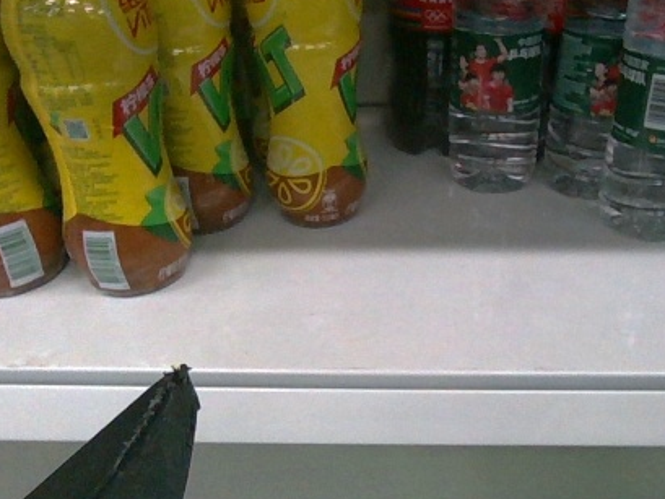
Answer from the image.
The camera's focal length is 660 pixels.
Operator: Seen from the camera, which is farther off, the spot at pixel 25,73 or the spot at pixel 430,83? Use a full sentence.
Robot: Depth comparison of the spot at pixel 25,73 and the spot at pixel 430,83: the farther is the spot at pixel 430,83.
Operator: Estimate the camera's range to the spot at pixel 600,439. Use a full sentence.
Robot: The picture puts the spot at pixel 600,439 at a depth of 11.8 in.
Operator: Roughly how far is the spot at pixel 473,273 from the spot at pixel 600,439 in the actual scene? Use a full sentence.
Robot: Measured in 3D, the distance from the spot at pixel 473,273 to the spot at pixel 600,439 is 4.7 in.
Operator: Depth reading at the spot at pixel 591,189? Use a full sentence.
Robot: From the viewpoint of this photo, the spot at pixel 591,189 is 17.6 in away.
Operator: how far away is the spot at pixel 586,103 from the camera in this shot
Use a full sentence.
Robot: Along the camera's viewing axis, the spot at pixel 586,103 is 16.5 in out.
